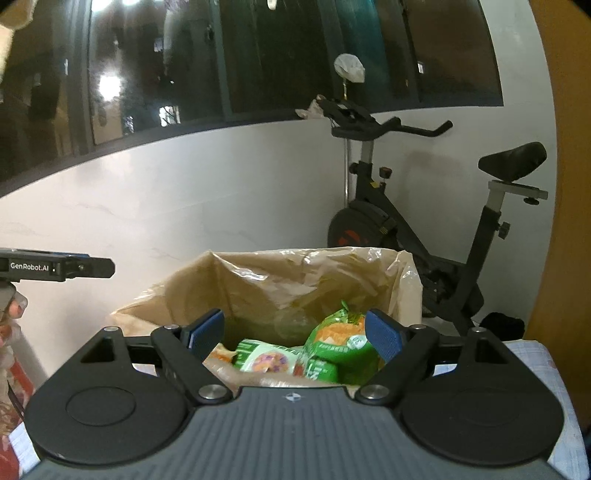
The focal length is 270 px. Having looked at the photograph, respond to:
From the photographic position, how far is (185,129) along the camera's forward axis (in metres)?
1.137

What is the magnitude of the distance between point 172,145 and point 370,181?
845mm

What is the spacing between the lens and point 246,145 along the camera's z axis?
3.941 feet

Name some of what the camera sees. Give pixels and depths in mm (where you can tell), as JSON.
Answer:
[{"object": "dark window", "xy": [155, 74]}, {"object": "lined box", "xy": [259, 284], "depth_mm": 372}]

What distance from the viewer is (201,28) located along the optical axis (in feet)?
3.449

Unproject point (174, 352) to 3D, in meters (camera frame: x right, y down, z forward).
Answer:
(-0.037, 0.033, 0.073)

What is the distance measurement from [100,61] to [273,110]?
0.961 m

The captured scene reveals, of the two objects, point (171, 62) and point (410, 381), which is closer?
point (410, 381)

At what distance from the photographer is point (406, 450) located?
0.119 ft

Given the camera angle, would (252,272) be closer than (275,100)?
Yes

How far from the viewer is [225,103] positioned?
1206mm

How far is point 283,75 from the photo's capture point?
1.323 meters

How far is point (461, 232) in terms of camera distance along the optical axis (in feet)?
3.428

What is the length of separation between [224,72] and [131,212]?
2.664ft

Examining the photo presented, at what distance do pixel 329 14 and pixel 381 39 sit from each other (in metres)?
0.410

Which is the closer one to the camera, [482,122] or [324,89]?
[482,122]

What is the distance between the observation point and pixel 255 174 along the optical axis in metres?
1.251

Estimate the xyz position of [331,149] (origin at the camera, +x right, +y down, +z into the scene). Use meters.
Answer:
(0.199, -0.514, 1.446)
